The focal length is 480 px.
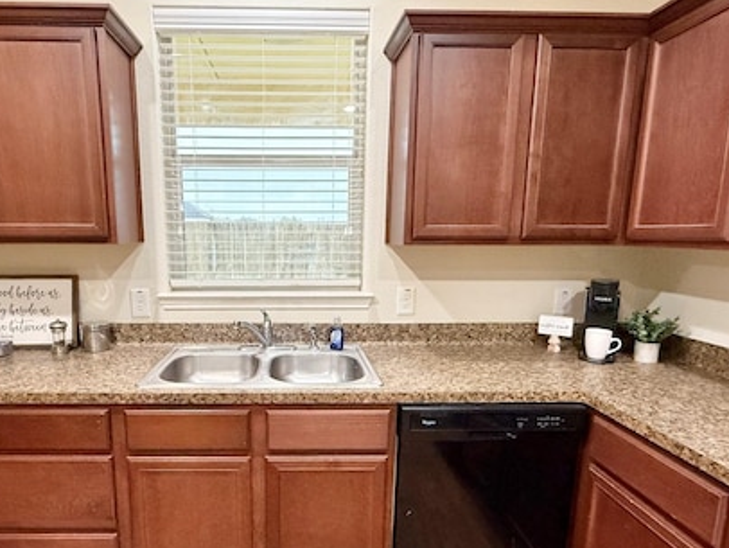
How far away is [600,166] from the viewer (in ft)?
6.53

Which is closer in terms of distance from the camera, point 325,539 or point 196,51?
point 325,539

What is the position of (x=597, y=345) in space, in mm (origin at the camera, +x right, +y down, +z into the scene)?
(904, 298, 2044)

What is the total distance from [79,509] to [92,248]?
3.59ft

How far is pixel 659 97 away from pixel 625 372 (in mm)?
986

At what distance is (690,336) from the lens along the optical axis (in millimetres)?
2110

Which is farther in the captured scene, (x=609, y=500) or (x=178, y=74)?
(x=178, y=74)

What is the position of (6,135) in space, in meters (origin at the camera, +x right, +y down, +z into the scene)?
(-1.30, -0.50, 1.63)

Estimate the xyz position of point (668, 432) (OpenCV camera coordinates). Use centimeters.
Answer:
(79, 43, 137)

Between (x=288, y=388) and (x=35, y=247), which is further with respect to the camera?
(x=35, y=247)

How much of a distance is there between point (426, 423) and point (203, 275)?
3.92 feet

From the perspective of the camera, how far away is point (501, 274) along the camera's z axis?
2326 millimetres

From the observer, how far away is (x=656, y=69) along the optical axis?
1925 mm

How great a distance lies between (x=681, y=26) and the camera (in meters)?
1.82

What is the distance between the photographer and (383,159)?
221 cm

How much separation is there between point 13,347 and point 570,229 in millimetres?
2352

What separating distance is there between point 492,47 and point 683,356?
56.0 inches

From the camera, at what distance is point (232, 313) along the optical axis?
7.05 ft

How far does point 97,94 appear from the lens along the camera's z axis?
65.9 inches

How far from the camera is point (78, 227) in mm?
1707

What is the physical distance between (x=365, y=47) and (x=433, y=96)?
1.61 ft
